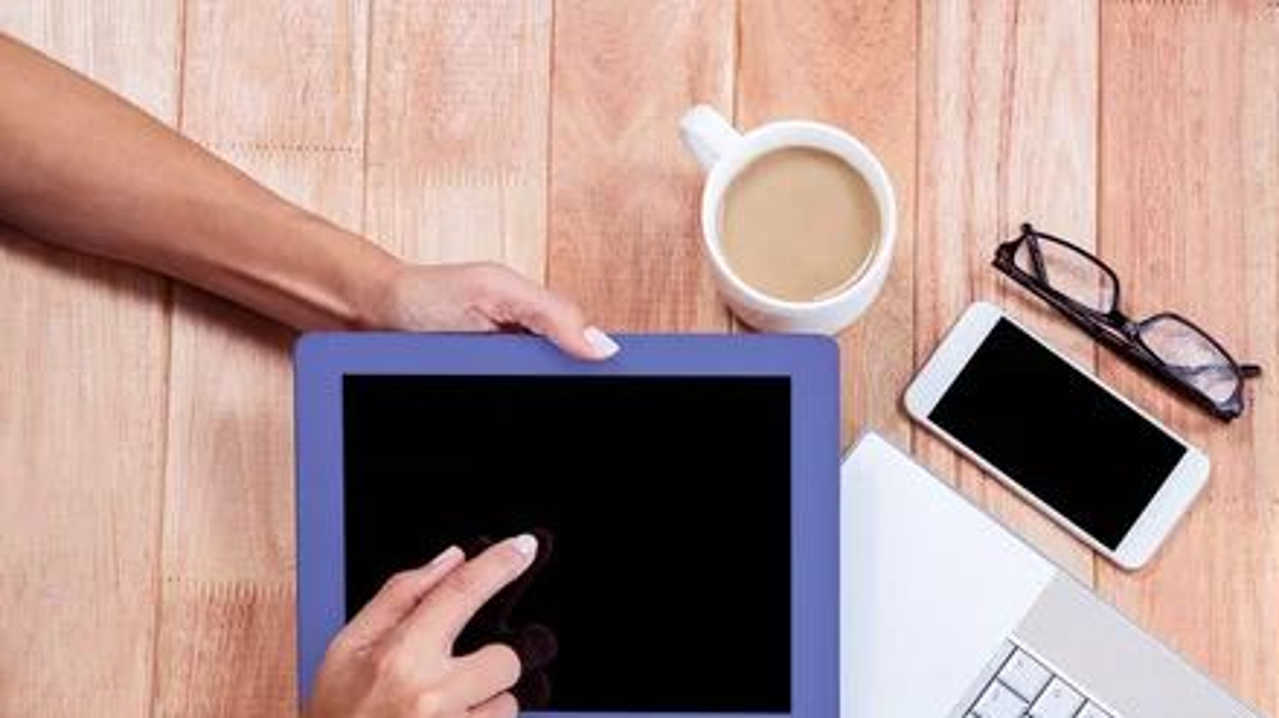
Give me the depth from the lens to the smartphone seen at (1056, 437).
The smartphone seen at (1056, 437) sits about 110.0 cm away.

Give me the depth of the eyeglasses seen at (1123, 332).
The eyeglasses seen at (1123, 332) sits about 110.7 cm away.

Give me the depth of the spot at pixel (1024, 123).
The spot at pixel (1024, 123) sits about 112.4 cm away.

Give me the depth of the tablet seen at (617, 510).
The tablet seen at (617, 510) sits about 101.2 cm away.

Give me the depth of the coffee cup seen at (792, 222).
The coffee cup seen at (792, 222) sits about 105.8 cm away.

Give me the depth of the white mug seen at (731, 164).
The white mug seen at (731, 164) sits about 103.8 cm away.

